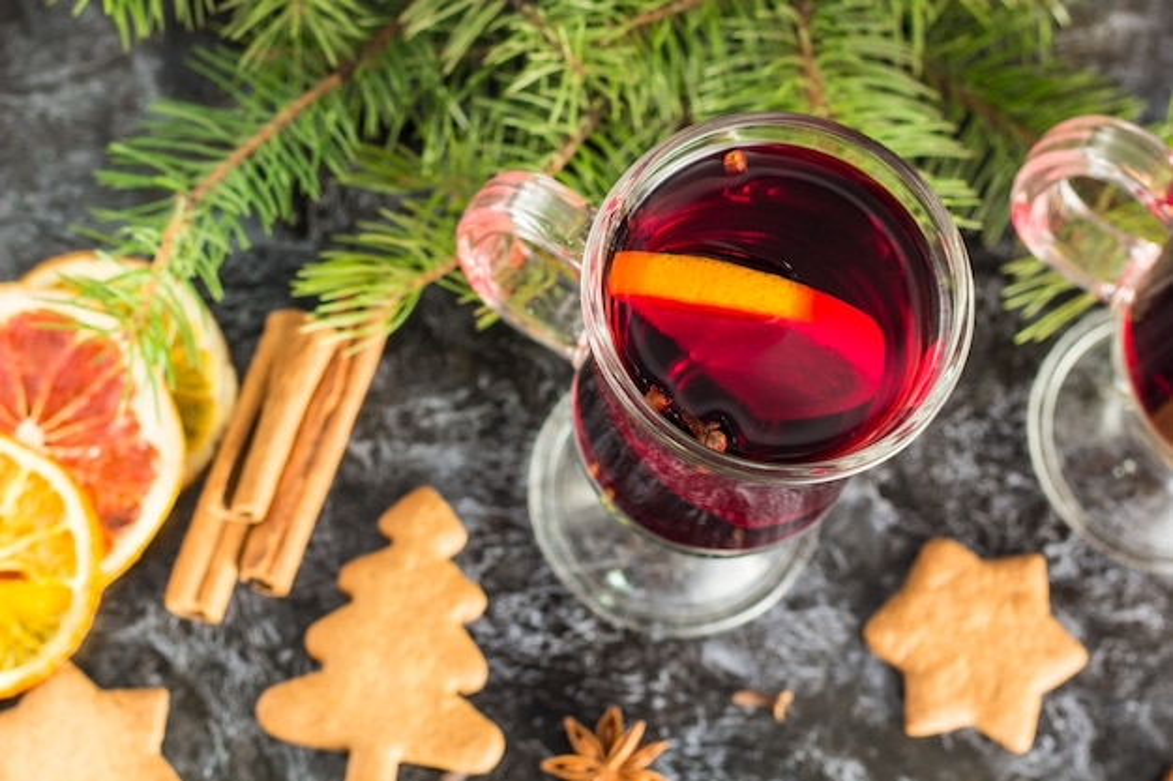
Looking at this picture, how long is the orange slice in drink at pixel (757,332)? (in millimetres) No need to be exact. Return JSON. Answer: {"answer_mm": 60}
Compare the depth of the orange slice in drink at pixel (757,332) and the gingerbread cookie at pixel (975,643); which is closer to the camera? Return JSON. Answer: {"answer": "orange slice in drink"}
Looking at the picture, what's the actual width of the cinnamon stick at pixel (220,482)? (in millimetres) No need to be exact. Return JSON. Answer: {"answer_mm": 14}
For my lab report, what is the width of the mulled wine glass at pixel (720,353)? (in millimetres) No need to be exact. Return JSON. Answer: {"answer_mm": 102}
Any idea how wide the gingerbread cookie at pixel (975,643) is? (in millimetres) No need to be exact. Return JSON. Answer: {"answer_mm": 52}
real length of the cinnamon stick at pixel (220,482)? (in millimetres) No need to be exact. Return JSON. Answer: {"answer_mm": 83}
